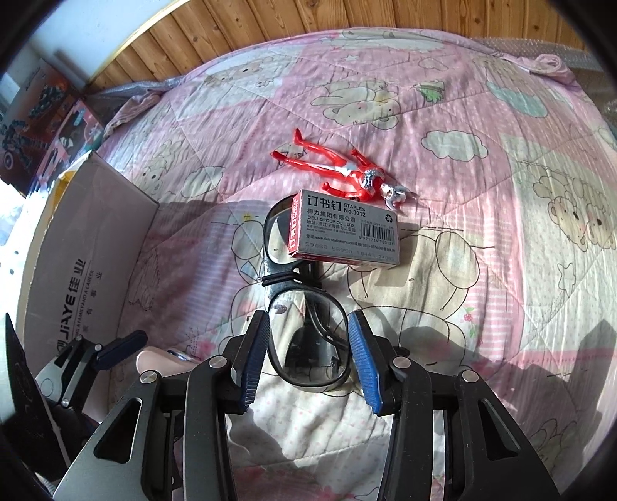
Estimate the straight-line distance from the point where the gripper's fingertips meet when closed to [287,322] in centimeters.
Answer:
3.5

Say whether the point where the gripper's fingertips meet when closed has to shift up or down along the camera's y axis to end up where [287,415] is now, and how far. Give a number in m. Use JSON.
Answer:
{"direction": "down", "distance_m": 0.073}

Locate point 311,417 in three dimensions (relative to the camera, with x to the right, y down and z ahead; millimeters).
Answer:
(4, 108, 131)

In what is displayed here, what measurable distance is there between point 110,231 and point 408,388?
0.283 m

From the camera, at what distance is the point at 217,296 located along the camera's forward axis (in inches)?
7.20

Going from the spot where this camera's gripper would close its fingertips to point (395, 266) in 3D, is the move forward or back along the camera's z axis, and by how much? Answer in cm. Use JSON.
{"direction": "forward", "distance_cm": 2.4}

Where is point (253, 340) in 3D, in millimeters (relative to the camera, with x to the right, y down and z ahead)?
(-21, 35, 93)

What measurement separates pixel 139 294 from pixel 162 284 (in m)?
0.043

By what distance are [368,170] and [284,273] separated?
9.9 cm

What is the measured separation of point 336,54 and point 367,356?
0.429 m

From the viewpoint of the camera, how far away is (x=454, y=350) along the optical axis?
0.122 m

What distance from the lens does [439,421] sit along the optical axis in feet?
0.340

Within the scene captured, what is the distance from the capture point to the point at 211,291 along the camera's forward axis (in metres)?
0.187

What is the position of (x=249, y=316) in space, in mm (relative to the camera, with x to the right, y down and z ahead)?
(-42, 45, 170)

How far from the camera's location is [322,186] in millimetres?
188

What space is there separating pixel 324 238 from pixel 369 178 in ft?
0.231

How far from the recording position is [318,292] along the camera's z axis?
0.154 m

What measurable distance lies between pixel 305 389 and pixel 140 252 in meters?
0.239

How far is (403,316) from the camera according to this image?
140mm

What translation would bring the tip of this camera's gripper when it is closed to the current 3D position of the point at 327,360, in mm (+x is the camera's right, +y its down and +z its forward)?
(13, 30, 10)

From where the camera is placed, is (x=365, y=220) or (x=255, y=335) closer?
(x=255, y=335)

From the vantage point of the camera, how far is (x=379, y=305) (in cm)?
14.7

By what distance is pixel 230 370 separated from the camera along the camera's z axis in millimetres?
75

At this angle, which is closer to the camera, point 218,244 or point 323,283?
point 323,283

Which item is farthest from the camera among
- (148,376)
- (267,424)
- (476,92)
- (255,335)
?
(476,92)

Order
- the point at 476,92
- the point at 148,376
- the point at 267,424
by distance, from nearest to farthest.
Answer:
the point at 148,376
the point at 267,424
the point at 476,92

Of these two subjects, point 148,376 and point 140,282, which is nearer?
point 148,376
